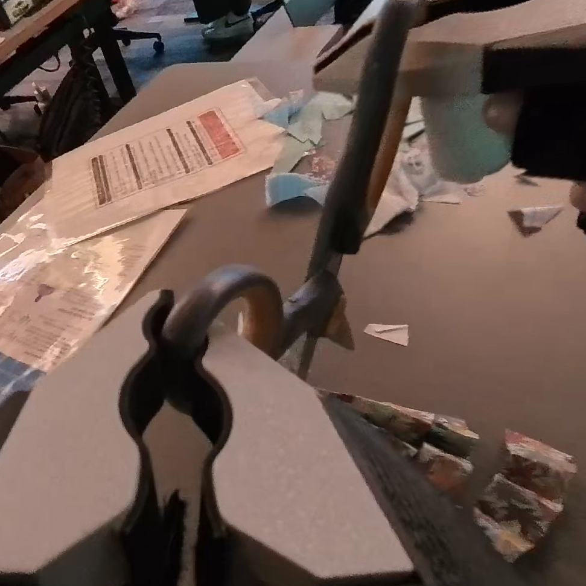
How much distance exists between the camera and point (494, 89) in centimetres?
17.8

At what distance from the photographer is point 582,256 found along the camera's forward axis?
1.312ft

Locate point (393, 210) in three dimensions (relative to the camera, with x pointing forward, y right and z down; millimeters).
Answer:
(446, 74, -63)

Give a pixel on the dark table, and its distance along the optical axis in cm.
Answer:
[544,369], 33.8 cm

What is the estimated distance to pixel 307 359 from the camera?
229mm

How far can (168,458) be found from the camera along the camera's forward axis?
0.311 metres

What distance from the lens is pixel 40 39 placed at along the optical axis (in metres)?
1.799

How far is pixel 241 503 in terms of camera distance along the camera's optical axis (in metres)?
0.071

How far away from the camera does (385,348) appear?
360mm

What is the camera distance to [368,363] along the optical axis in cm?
35.2

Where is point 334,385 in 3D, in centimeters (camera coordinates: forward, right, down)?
(34.3, 2.4, 6.7)
